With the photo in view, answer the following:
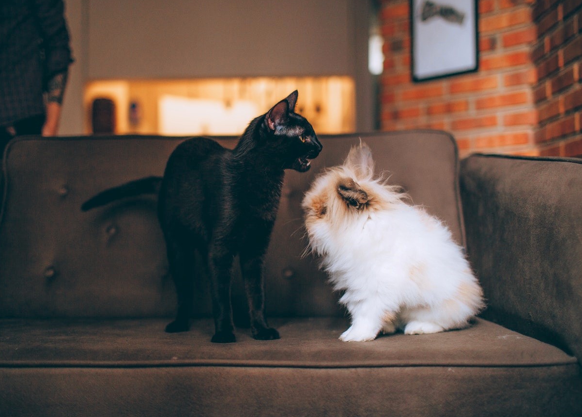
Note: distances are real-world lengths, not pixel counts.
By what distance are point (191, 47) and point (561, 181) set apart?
3060mm

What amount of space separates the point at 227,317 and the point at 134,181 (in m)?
0.50

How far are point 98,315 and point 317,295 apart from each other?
0.63m

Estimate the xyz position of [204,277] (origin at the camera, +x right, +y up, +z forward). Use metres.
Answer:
(-0.25, -0.20, 1.36)

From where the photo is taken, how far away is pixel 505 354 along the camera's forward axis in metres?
0.90

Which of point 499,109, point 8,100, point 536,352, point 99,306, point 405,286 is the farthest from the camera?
point 499,109

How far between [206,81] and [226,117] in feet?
1.04

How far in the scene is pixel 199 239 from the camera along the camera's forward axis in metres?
1.15

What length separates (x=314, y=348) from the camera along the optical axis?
94 centimetres

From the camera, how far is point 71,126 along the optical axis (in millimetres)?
3491

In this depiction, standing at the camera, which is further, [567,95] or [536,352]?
[567,95]

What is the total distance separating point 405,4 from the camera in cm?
282

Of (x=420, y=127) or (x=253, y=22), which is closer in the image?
(x=420, y=127)

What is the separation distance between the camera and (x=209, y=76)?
3.55 meters

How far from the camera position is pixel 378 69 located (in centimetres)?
321

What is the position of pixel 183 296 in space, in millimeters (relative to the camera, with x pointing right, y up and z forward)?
(-274, -224, 1204)

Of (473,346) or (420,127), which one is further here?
(420,127)

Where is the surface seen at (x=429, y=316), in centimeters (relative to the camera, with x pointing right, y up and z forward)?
(33, -26, 113)

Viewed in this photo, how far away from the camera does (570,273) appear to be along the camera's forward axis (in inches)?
37.2

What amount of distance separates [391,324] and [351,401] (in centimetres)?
33

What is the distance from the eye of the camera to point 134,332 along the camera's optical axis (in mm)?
1122

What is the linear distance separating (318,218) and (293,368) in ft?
1.37

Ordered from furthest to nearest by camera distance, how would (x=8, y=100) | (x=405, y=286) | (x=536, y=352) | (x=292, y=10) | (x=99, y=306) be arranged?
(x=292, y=10) → (x=8, y=100) → (x=99, y=306) → (x=405, y=286) → (x=536, y=352)
